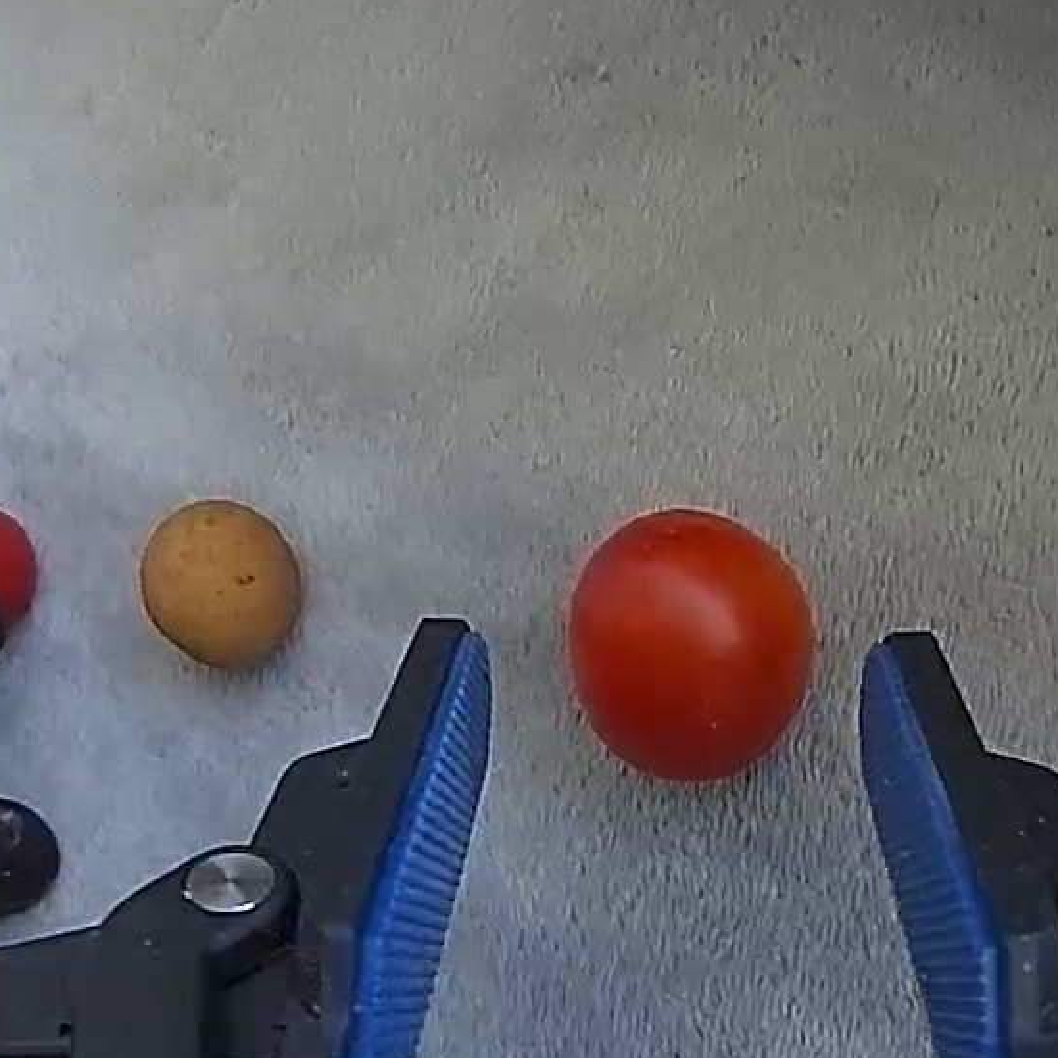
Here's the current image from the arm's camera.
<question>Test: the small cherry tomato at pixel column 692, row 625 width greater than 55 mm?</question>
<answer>no</answer>
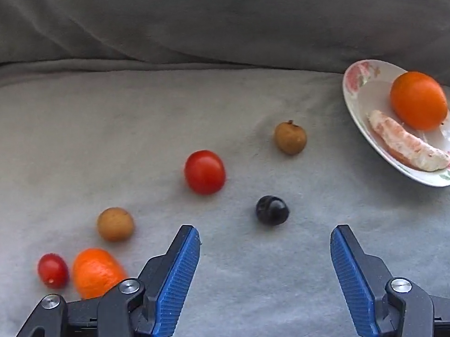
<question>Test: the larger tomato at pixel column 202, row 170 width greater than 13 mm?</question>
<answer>yes</answer>
